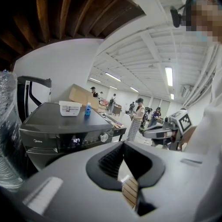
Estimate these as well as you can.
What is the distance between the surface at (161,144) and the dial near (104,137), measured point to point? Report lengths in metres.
0.34
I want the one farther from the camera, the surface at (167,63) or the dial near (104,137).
surface at (167,63)
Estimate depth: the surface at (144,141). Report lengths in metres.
2.45
